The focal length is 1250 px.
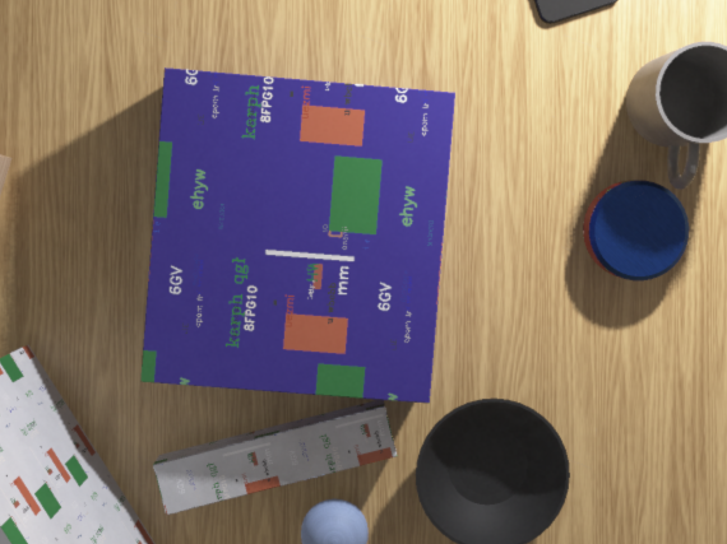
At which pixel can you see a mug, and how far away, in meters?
[690,101], 1.068 meters

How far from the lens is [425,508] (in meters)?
1.05

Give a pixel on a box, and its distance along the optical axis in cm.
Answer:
(297, 236), 99.2 cm

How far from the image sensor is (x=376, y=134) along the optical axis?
3.241 feet

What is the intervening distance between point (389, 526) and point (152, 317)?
0.28 metres

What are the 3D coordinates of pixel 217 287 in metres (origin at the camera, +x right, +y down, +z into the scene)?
(-0.116, 0.012, 0.994)

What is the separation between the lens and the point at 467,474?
1.09 metres

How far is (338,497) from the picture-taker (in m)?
1.09

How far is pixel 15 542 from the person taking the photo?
81.2 cm

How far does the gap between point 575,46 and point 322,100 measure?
23.8 centimetres

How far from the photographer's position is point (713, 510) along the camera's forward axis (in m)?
1.10

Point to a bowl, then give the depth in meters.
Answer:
(492, 474), 1.086 meters

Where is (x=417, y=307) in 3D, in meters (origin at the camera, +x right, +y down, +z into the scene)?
(0.043, 0.028, 0.997)

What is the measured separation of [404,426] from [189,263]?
242 millimetres

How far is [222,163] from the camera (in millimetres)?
987

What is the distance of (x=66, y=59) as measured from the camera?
3.480ft
